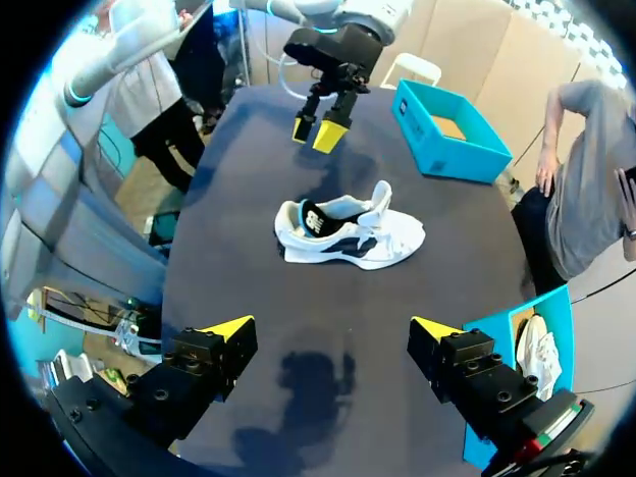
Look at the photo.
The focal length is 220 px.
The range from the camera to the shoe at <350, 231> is 33 cm.
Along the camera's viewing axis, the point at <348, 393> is 31 cm out.
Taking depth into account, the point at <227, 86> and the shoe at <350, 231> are 238 cm apart.
